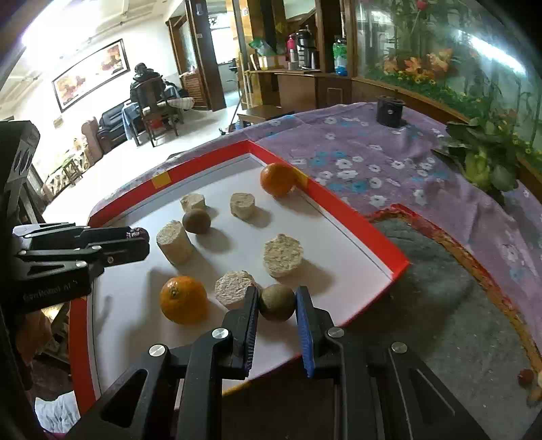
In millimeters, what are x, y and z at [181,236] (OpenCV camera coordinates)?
(-73, -3, 155)

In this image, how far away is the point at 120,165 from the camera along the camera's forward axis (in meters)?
2.267

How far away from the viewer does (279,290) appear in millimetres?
114

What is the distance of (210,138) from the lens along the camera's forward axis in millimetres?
2212

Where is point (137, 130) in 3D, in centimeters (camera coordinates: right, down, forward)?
(-228.6, -186.5, 260.8)

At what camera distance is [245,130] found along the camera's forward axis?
1.119 feet

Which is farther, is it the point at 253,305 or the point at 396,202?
the point at 396,202

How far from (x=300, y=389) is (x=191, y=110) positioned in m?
4.527

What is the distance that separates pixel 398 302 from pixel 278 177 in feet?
0.511

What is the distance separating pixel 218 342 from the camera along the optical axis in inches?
2.81

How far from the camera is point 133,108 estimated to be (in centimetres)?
220.3

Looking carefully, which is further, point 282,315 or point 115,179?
point 115,179

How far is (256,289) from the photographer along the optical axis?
11.6cm

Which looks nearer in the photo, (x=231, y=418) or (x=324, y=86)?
(x=231, y=418)

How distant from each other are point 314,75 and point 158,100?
229.2 centimetres

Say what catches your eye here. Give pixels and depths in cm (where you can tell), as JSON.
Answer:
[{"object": "grey felt mat", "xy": [440, 321], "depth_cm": 11.6}, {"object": "leafy plant", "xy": [481, 159]}, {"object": "small brown round fruit", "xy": [276, 302], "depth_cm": 11.0}, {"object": "black cup", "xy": [389, 110], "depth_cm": 32.8}, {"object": "purple flowered cloth", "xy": [355, 152], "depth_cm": 28.0}]

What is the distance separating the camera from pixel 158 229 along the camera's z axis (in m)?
0.206

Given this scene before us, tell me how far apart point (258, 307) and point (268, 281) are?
0.042 metres
